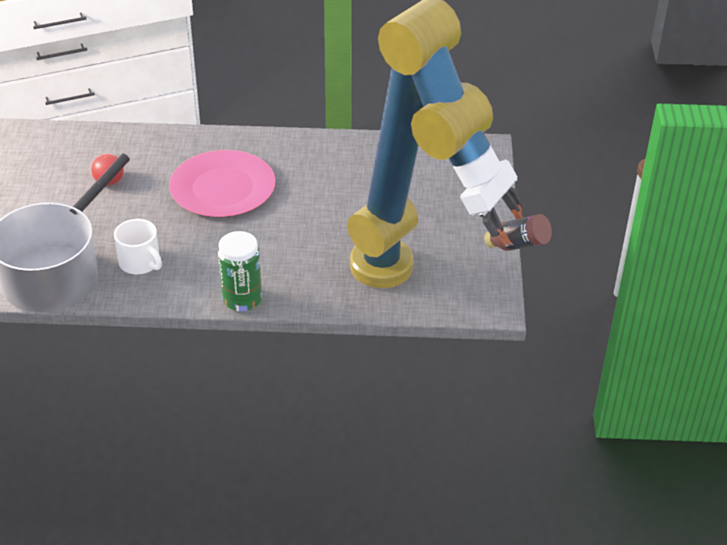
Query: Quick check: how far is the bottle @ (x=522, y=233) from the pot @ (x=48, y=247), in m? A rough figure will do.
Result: 1.0 metres
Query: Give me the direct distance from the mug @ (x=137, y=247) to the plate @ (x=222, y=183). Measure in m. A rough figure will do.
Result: 0.3 metres
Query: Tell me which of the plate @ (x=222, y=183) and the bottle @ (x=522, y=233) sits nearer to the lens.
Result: the bottle
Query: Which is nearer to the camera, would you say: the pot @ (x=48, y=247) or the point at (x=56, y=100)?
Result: the pot @ (x=48, y=247)
